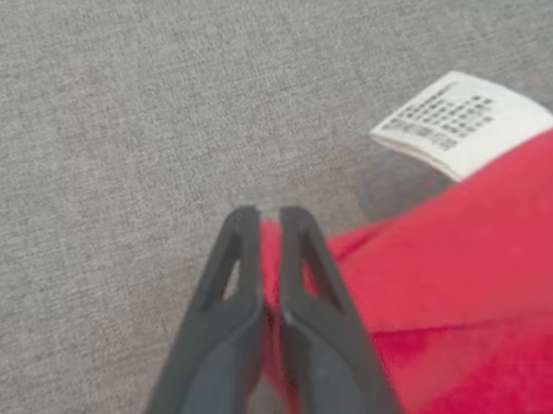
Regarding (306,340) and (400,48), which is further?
(400,48)

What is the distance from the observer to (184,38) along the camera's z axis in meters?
0.177

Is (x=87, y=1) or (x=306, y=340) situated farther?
(x=87, y=1)

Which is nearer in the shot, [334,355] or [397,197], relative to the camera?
[334,355]

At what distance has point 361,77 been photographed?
176mm

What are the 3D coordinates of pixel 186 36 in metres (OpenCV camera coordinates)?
(-0.029, -0.054, 0.177)

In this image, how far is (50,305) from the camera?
0.154 m

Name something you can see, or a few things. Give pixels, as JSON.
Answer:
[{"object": "care label", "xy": [464, 124]}]

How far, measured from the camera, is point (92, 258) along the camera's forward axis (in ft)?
0.515

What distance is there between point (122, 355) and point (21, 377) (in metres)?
0.025

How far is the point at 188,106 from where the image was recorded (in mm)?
170

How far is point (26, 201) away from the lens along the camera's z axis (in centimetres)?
16.0

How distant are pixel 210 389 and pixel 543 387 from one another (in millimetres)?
115

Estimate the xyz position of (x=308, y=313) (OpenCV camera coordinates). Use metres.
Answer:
(0.004, 0.014, 0.079)

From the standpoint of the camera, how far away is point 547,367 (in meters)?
0.152

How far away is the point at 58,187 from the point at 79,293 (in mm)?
31

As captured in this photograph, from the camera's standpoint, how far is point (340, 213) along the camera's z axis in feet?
0.537

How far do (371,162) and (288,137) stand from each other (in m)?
0.025
